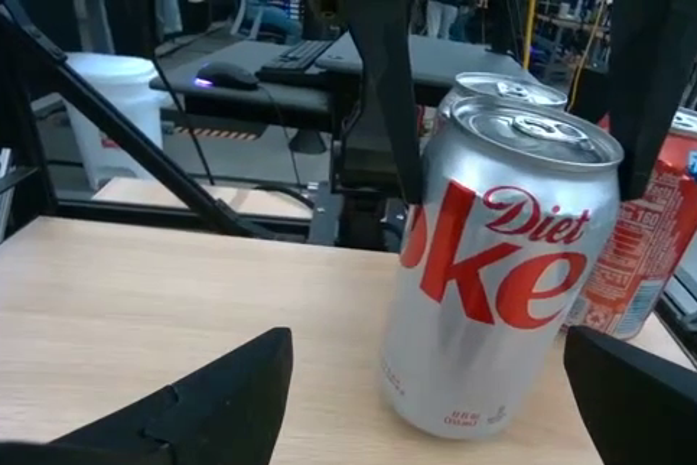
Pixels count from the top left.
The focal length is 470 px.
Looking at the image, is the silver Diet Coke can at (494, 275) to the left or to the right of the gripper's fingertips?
Right.
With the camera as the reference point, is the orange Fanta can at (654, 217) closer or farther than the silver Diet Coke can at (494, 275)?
Farther.
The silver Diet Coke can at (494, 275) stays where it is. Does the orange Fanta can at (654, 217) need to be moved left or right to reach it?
Left.
